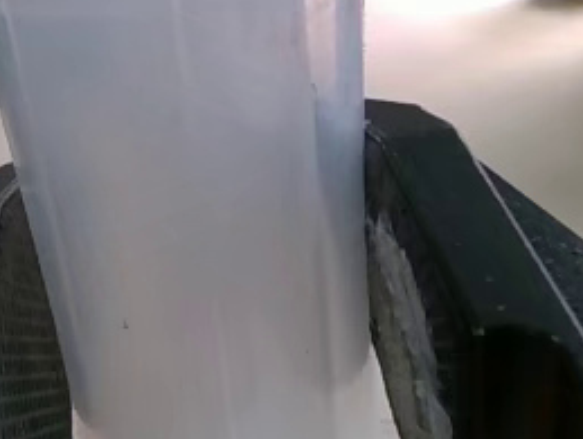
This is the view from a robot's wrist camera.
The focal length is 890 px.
Query: Using depth, how far is the surface at (253, 406) from the surface at (91, 120)? (Unit: mm)
Result: 33mm
Query: Distance of the surface at (509, 217) from the lens? (Unit: mm)
Result: 73mm
Query: What's the distance to the surface at (329, 205) from the camera position? (Unit: mm)
Result: 84mm
Query: Say the depth of the surface at (91, 120). (Unit: mm)
Result: 74mm
